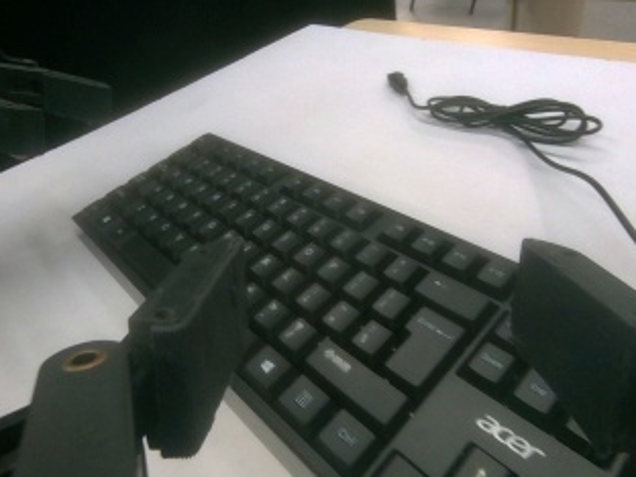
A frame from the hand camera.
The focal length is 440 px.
Q: Is the camera more than 0.4 metres away from the spot at (109,284)?
A: nope
Q: Is the spot at (551,21) located more distant from the camera compared to the spot at (282,335)?
A: yep
Q: Work out how far the spot at (135,60) is from the camera's viewpoint. In m, please.
A: 0.586 metres
Q: Which object, the spot at (9,141) or the spot at (400,331), has more distance to the camera?
A: the spot at (9,141)
Q: Depth to the spot at (447,194), please. In m, please.
A: 0.282 metres
